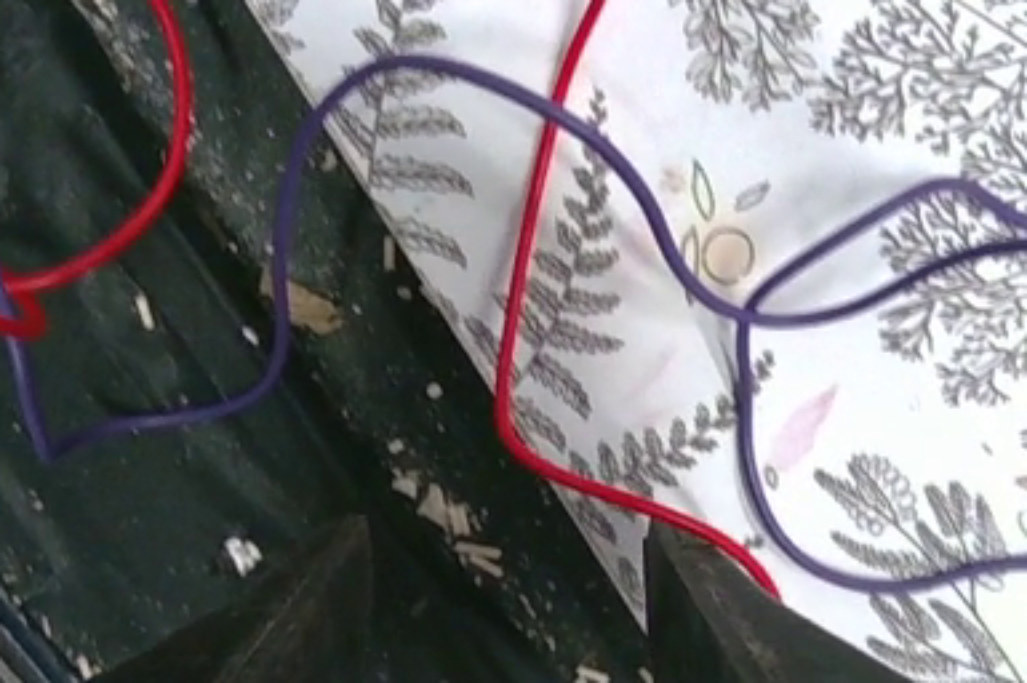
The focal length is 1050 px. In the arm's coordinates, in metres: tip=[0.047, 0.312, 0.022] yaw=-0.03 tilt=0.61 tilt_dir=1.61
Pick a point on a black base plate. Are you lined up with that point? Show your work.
Black base plate: pixel (60, 556)
Going straight down, the gripper lands at: (511, 504)
Error right in the image ≈ -0.072 m
Error up in the image ≈ -0.009 m
Image right, in the arm's axes = (cos(yaw), sin(yaw)) = (cos(-0.03), sin(-0.03)) = (1.000, -0.030)
Image up, in the arm's axes = (-sin(yaw), cos(yaw)) = (0.030, 1.000)
Move = error right × image right + error up × image up = -0.072 × (1.000, -0.030) + (-0.009) × (0.030, 1.000) = (-0.072, -0.007) m
Goal = tip + move = (0.047, 0.312) + (-0.072, -0.007) = (-0.025, 0.305) m
Length of the move = √((-0.072)² + (-0.007)²) = 0.072 m
Lined up (within 0.02 m)? 0.072 ≥ 0.02, so no
